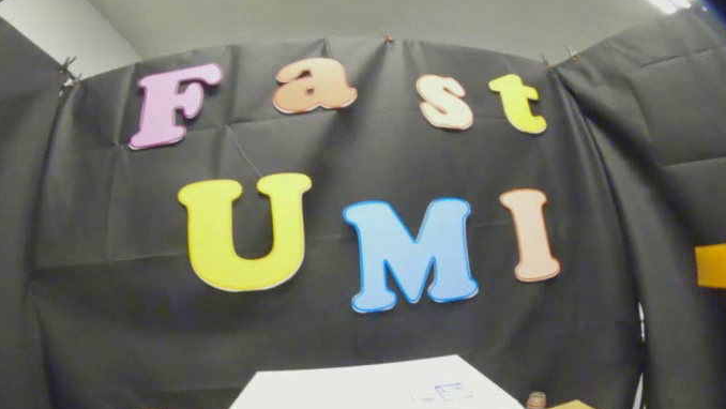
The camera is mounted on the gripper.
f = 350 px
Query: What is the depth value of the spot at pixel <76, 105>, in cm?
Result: About 84.9 centimetres from the camera.
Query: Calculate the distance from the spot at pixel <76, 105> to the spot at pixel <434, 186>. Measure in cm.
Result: It's about 124.8 centimetres.
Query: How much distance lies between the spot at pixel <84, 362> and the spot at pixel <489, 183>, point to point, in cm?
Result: 131.7 centimetres or so.
